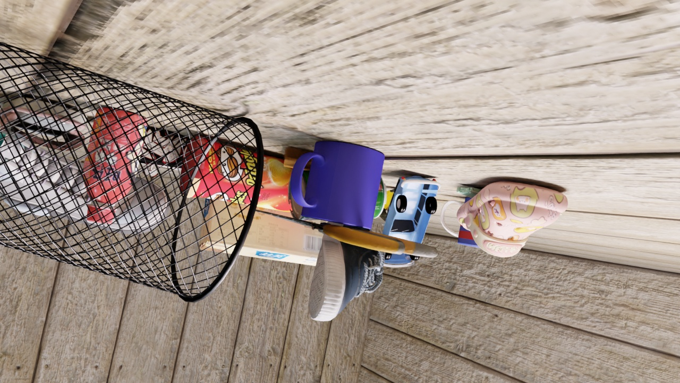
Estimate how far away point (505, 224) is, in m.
0.571
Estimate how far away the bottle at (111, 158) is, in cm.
60.0
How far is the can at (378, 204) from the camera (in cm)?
66.2
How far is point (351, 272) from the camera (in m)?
0.576
